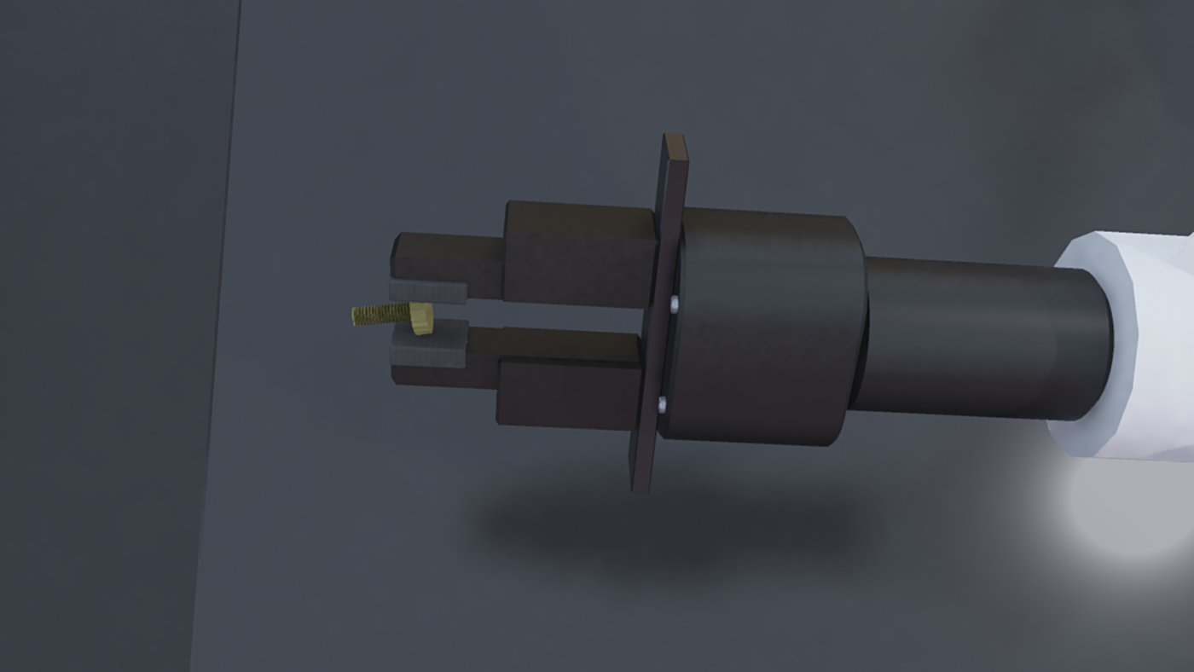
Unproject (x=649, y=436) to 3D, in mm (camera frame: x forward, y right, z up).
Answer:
(387, 16, -31)

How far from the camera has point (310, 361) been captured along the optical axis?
21.53 inches

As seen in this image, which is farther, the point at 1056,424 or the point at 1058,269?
the point at 1056,424

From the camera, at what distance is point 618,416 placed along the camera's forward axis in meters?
0.382

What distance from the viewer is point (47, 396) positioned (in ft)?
4.350

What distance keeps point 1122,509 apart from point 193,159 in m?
1.152

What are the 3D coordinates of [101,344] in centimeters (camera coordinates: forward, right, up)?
(134.5, -53.3, -1.0)

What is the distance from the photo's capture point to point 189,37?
1.470 metres

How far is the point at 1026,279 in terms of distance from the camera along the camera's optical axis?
369mm

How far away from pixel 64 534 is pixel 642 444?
1065 millimetres

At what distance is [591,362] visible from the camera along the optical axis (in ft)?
1.229

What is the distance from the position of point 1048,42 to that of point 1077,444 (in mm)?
289

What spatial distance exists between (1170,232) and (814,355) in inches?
11.84

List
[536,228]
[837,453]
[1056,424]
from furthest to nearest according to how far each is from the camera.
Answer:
[837,453]
[1056,424]
[536,228]

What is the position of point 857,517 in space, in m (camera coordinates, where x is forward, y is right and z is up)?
(0.528, 0.110, -0.076)

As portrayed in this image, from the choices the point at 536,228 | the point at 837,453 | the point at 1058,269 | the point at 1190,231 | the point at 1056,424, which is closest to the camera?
the point at 536,228

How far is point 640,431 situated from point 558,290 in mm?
56

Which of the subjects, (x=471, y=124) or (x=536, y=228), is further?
(x=471, y=124)

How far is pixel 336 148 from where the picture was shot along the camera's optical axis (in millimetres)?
581

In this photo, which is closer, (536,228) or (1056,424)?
(536,228)

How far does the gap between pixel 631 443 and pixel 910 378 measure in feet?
0.304

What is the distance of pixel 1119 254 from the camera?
0.365 m

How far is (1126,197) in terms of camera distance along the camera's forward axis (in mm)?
578
